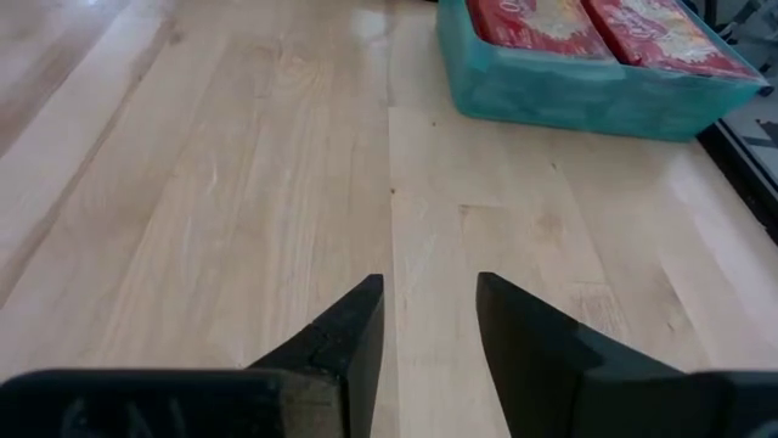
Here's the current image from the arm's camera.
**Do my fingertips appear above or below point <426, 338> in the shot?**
In the shot, the fingertips are above point <426, 338>.

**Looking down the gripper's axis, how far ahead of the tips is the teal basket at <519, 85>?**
Something like 8.8 inches.

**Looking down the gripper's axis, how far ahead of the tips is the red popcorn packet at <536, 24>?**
Something like 9.8 inches.

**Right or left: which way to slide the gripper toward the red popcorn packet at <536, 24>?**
My answer: right.

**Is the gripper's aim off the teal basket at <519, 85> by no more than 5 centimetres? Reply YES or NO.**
NO

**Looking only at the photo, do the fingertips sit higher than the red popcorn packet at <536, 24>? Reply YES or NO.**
NO.

